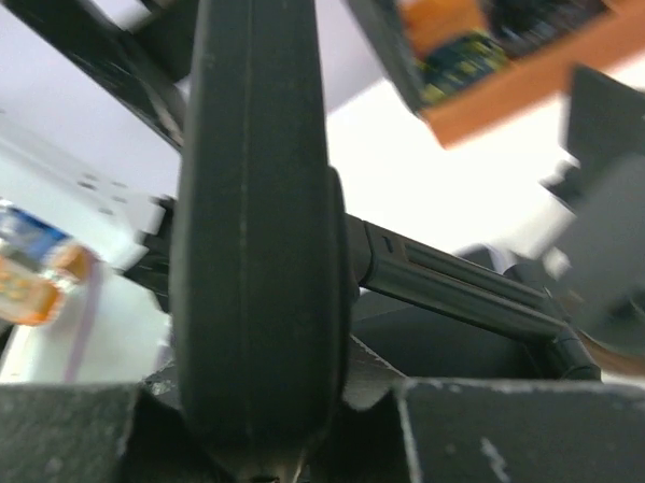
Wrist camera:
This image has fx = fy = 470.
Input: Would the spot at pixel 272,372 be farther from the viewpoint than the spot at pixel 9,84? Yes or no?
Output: No
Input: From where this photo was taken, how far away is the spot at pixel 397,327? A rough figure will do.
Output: About 36 cm
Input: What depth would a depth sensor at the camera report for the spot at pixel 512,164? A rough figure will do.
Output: About 43 cm
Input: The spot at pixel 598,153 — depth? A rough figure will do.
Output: About 33 cm
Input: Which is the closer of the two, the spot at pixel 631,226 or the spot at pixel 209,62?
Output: The spot at pixel 209,62
